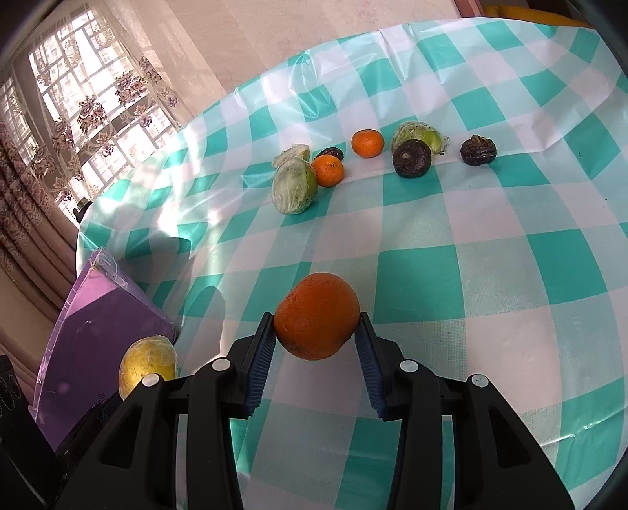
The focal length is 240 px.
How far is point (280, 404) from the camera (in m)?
0.133
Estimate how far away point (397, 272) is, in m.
0.160
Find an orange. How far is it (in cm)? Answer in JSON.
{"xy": [317, 317], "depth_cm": 10.3}
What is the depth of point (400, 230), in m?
0.182
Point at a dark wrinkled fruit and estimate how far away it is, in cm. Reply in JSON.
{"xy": [478, 151], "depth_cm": 17.6}
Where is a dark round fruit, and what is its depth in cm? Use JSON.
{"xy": [413, 156], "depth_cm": 20.4}
